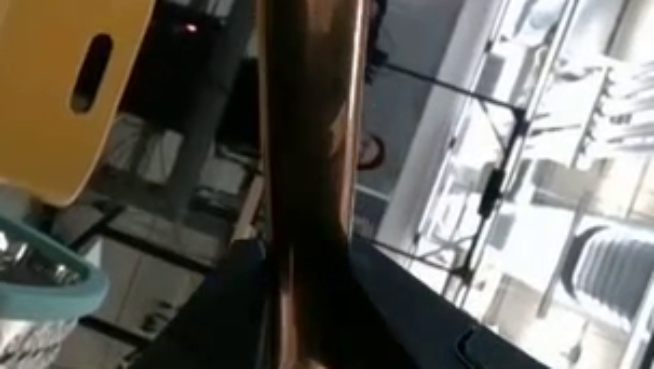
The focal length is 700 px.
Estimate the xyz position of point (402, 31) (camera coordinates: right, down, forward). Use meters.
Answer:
(0.380, -0.793, 3.668)

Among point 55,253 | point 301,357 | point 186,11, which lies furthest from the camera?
point 186,11

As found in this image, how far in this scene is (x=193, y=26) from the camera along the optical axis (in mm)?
2662

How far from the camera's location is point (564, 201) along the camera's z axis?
12.468 ft

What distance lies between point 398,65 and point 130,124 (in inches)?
57.66

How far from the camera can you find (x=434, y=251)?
3794 millimetres

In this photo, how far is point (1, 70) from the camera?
1.211 feet

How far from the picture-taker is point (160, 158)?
3.050 meters

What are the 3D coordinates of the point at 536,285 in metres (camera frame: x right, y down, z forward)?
(1.078, 0.525, 3.837)

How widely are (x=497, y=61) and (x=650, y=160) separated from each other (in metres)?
0.865

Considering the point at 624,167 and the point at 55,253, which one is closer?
the point at 55,253

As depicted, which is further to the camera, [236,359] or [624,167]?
[624,167]

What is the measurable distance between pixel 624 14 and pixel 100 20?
12.354 ft

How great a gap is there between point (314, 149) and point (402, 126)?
3.629 m

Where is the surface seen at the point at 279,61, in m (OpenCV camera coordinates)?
(-0.006, -0.015, 0.086)

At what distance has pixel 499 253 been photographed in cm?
396.5

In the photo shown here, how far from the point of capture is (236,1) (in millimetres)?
2793

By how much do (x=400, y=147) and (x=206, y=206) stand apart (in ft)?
3.609

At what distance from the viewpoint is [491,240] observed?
3949mm

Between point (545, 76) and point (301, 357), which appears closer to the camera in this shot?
point (301, 357)

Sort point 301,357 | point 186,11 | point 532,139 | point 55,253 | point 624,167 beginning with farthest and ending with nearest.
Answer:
point 532,139 > point 624,167 > point 186,11 > point 55,253 > point 301,357

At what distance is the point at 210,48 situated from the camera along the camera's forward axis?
262.9 centimetres

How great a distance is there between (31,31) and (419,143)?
339.7 centimetres
